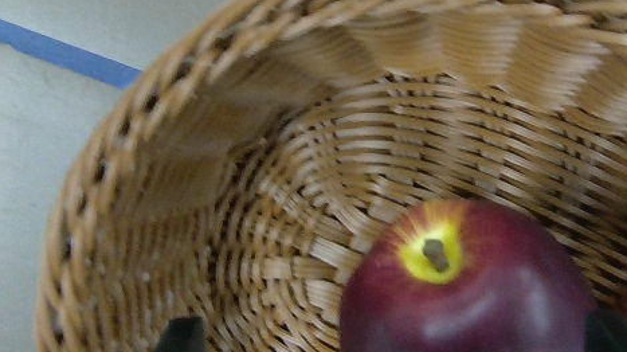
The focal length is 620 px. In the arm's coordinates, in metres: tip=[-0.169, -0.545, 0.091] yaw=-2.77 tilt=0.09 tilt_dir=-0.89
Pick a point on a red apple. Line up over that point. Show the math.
Red apple: pixel (466, 305)
Where the gripper would land: (388, 296)
Gap right in the image ≈ 0.022 m
Gap up in the image ≈ 0.000 m
Image right, in the arm's axes = (cos(yaw), sin(yaw)) = (cos(-2.77), sin(-2.77)) = (-0.932, -0.363)
Image up, in the arm's axes = (-sin(yaw), cos(yaw)) = (0.363, -0.932)
Move = gap right · image right + gap up · image up = 0.022 · (-0.932, -0.363) + 0.000 · (0.363, -0.932) = (-0.021, -0.008) m
Target = tip + move = (-0.169, -0.545) + (-0.021, -0.008) = (-0.190, -0.553) m
Distance to move = √((-0.021)² + (-0.008)²) = 0.022 m
Already lined up (within 0.02 m)? 0.022 ≥ 0.02, so no
